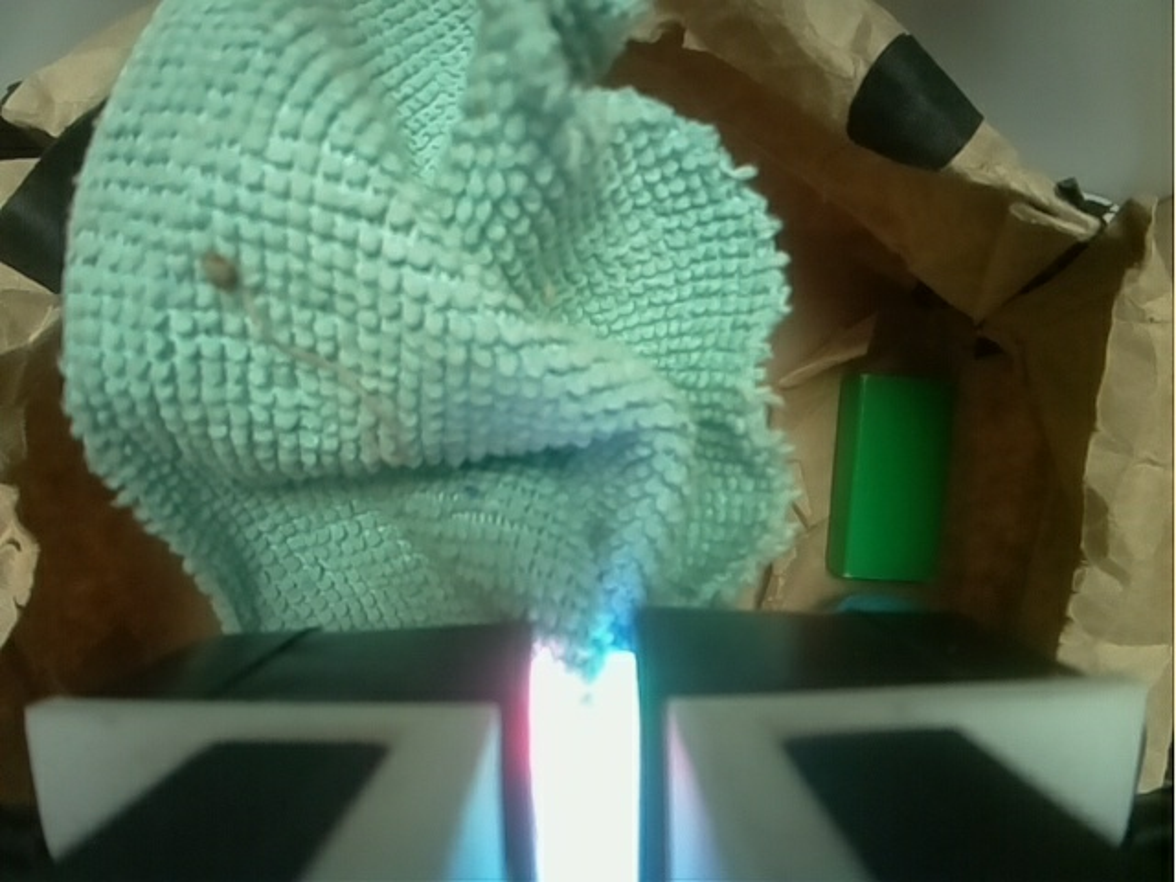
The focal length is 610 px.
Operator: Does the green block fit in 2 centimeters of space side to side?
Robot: no
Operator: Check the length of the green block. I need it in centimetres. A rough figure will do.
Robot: ~6 centimeters
